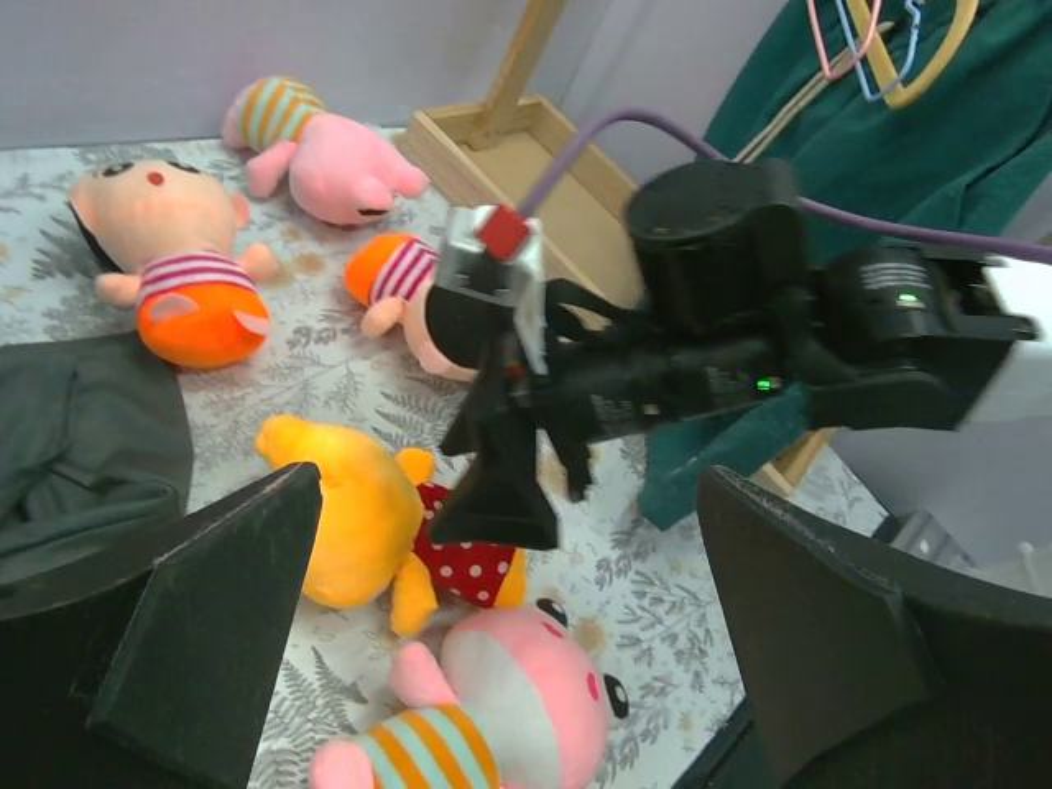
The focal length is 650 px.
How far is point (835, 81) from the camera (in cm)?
48.7
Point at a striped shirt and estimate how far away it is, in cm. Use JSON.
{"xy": [433, 747], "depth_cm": 34.4}
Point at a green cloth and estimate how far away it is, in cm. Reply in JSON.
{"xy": [955, 160], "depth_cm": 40.8}
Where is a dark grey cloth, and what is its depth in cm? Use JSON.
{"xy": [96, 459], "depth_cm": 41.5}
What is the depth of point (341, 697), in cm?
40.0
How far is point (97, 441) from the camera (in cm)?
42.1
